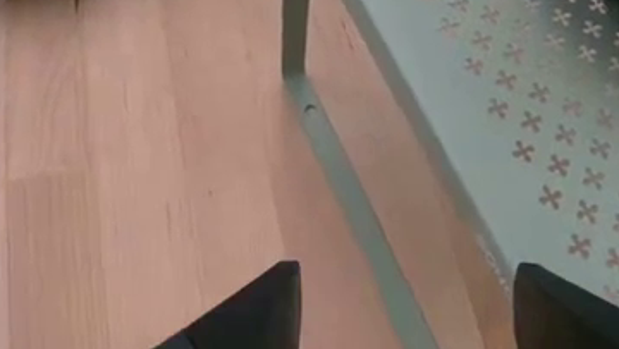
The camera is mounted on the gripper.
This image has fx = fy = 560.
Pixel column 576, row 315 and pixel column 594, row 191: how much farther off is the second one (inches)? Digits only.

3.1

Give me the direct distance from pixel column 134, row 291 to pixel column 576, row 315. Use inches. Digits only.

10.1

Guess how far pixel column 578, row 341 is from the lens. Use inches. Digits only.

3.1

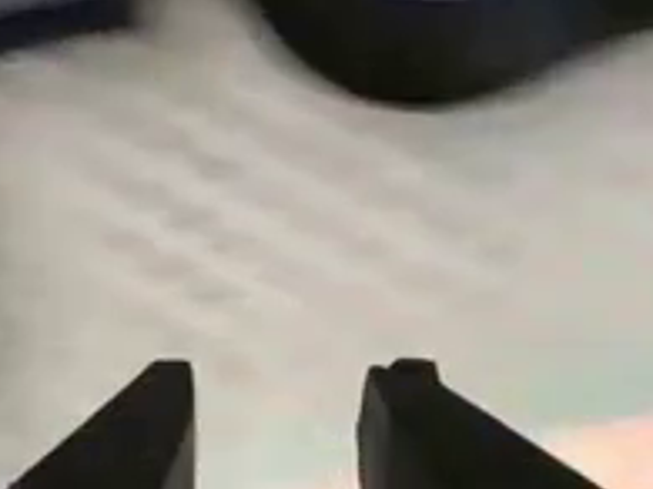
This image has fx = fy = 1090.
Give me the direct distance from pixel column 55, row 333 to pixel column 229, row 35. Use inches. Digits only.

2.9

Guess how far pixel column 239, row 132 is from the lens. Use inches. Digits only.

8.7

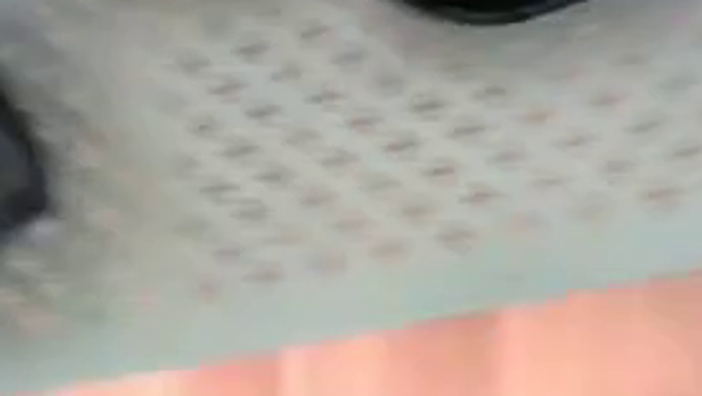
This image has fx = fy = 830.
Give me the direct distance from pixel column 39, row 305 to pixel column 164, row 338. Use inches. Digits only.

1.5

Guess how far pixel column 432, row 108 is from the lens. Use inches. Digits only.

8.2

